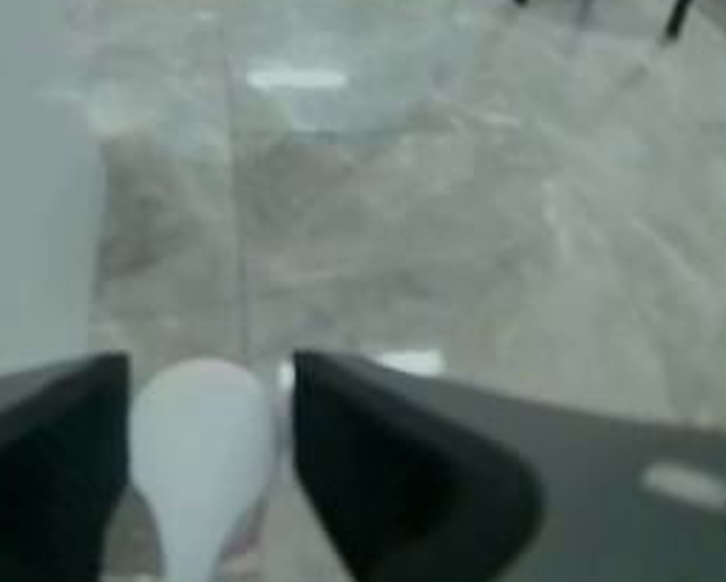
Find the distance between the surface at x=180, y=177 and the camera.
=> 38.2 cm
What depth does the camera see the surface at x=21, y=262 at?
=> 17.4 cm
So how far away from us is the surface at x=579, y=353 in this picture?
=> 41.5 cm
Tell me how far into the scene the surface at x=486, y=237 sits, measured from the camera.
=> 44.6 cm
